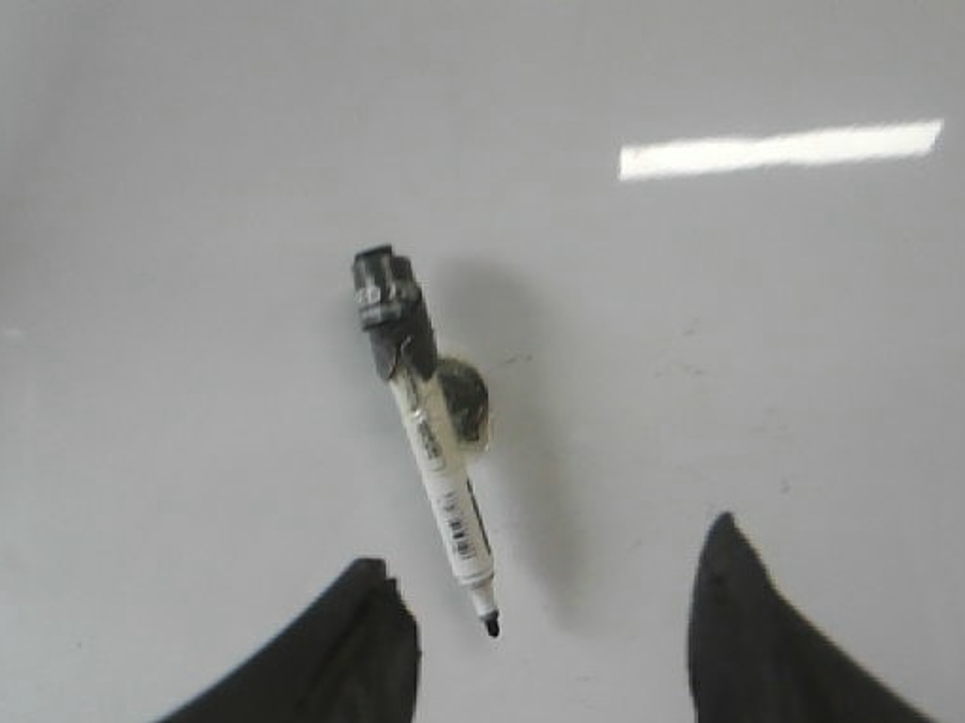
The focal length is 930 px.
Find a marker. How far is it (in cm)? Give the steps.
Pixel: (392, 311)
Endpoints: (374, 248), (480, 621)
Apparent span = sqrt((480 - 374)^2 + (621 - 248)^2) = 388 px
Real span ≈ 13.3 cm
Depth = focal length * real span / apparent span = 930 * 13.3 / 388 = 31.9 cm
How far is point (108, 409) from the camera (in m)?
0.328
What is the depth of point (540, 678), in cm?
34.9
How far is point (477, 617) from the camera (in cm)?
34.4
